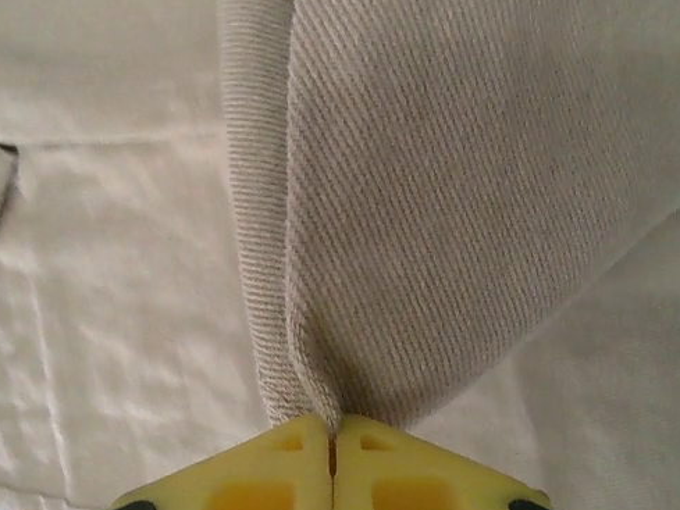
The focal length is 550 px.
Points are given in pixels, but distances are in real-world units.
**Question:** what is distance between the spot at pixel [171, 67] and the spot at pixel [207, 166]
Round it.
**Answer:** approximately 2 in

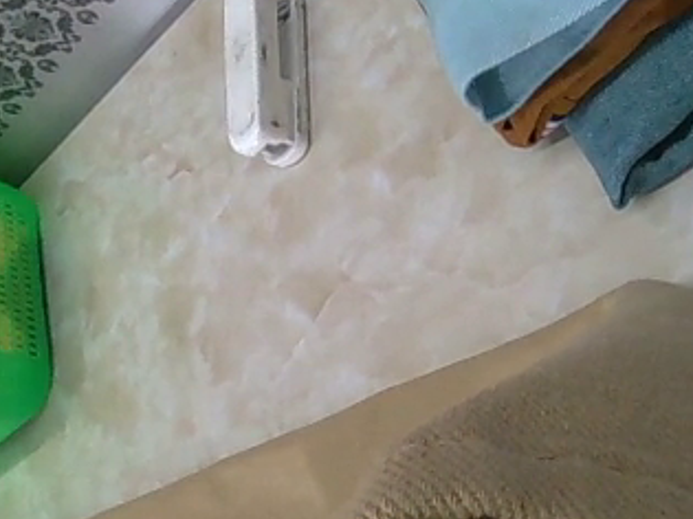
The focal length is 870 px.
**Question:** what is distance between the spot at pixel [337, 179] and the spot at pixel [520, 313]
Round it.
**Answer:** approximately 5 in

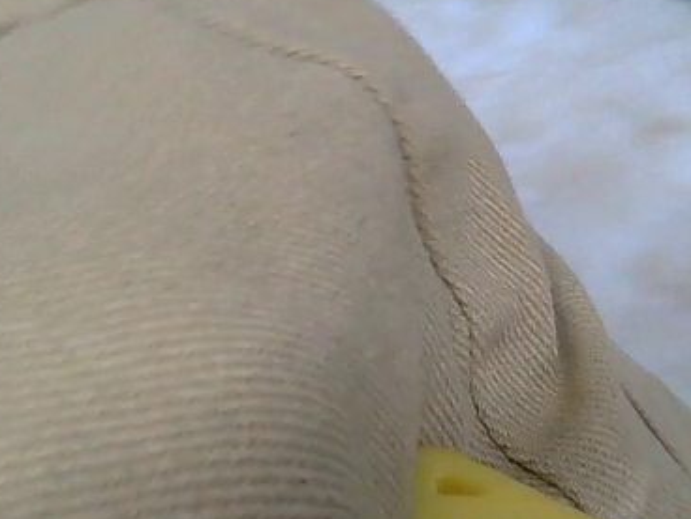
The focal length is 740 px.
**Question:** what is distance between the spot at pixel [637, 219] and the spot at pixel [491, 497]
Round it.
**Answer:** approximately 12 in

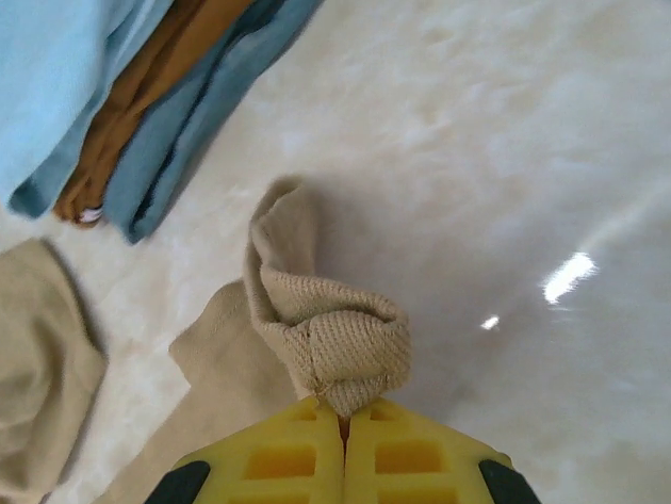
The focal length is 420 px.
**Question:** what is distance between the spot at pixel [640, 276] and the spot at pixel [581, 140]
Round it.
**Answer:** approximately 3 in

